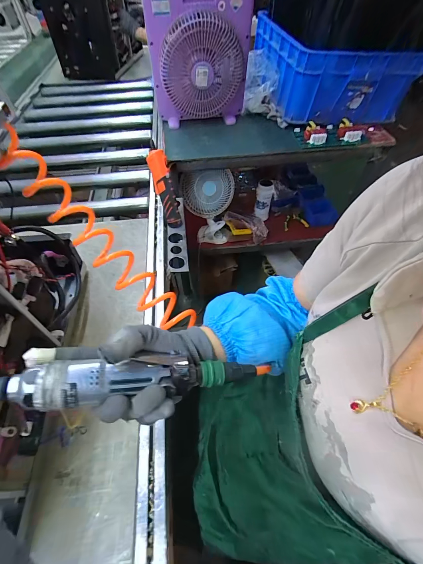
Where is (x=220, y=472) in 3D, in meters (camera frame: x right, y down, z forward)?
(0.015, 0.332, 0.446)

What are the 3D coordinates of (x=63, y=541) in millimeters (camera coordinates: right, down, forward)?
(-192, 335, 317)

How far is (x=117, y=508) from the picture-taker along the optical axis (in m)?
0.343

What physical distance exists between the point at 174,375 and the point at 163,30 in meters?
1.015

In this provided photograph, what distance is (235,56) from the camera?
0.848m

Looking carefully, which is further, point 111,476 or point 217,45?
point 217,45

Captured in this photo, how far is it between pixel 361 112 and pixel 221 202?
559 millimetres

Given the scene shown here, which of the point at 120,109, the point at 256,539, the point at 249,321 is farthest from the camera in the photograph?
the point at 120,109

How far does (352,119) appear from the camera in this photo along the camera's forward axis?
971mm

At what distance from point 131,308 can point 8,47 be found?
2345 mm

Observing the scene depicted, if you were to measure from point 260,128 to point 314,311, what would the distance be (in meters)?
0.879

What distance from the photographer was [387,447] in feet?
0.633

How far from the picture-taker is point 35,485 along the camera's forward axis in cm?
35.6

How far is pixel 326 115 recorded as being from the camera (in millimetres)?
937

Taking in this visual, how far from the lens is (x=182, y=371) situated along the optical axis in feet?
0.828

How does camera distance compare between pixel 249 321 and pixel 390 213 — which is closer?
pixel 390 213

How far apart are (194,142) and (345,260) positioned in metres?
0.813

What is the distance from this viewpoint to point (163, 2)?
0.724 metres

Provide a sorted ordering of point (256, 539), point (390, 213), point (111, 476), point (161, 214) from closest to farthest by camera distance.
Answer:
1. point (390, 213)
2. point (111, 476)
3. point (256, 539)
4. point (161, 214)

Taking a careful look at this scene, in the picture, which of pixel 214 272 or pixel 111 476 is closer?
pixel 111 476

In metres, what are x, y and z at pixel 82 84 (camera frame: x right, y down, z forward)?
(-0.650, -0.989, 1.321)

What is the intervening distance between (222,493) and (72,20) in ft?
5.842

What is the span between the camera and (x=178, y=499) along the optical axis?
19.67 inches
